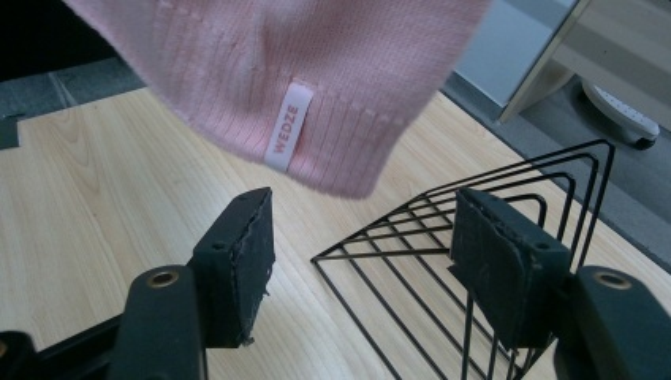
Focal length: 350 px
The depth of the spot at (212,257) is 6.9cm.
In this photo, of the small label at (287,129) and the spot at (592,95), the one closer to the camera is the small label at (287,129).
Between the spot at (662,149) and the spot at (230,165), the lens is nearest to the spot at (230,165).
